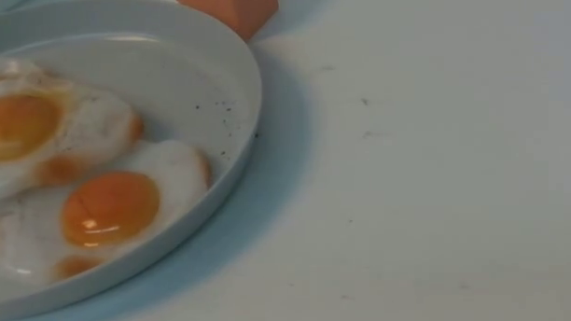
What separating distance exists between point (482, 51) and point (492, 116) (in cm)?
4.7

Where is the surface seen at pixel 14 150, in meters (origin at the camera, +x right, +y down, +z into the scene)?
(-0.106, -0.004, 0.354)

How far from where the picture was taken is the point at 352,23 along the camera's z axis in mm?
417

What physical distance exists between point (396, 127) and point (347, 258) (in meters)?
0.073

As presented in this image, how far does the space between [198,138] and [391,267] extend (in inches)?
4.34

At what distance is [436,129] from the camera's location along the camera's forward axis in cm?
34.9

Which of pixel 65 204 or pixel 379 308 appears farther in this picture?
pixel 65 204

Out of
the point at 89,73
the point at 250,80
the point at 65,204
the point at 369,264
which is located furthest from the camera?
the point at 89,73

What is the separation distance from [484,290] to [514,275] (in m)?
0.012

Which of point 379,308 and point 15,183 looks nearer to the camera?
point 379,308

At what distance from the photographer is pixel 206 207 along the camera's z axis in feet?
1.034

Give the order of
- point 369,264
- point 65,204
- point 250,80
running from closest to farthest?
1. point 369,264
2. point 65,204
3. point 250,80

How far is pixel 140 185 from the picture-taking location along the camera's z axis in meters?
0.338

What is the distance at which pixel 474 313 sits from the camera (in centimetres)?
27.8

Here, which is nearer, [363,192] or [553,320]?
[553,320]

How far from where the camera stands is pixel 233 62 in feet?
1.270

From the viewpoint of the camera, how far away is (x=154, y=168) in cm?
34.6

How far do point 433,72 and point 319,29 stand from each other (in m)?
0.069

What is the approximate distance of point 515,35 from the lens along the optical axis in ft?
1.271

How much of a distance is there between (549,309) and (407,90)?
13.1 cm

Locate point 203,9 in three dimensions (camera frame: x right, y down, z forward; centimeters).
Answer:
(-3.8, -7.2, 41.4)

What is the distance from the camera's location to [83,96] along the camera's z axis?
0.377 meters

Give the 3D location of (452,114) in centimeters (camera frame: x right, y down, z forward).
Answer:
(7.0, -2.0, 35.4)
